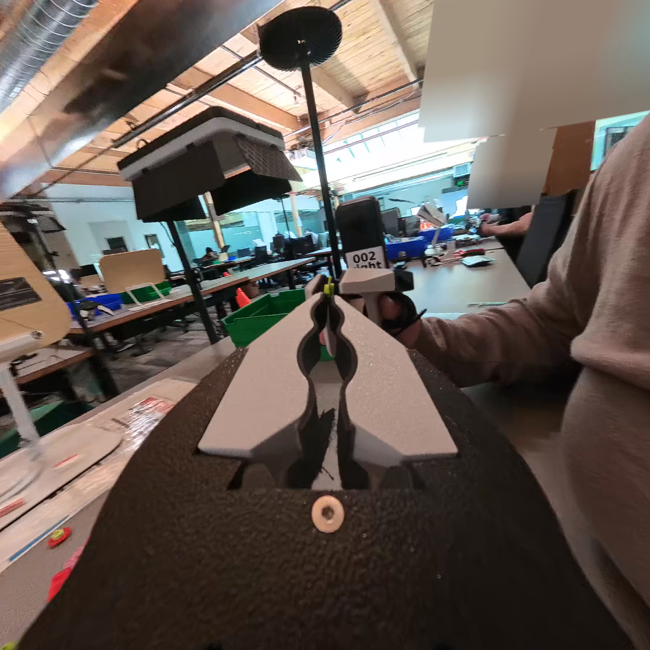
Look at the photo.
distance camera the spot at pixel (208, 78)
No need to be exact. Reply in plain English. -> Looks like 384 cm.
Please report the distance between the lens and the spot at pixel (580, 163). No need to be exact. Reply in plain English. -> The depth is 118 cm.
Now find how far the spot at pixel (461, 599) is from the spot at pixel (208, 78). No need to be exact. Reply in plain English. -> roughly 544 cm
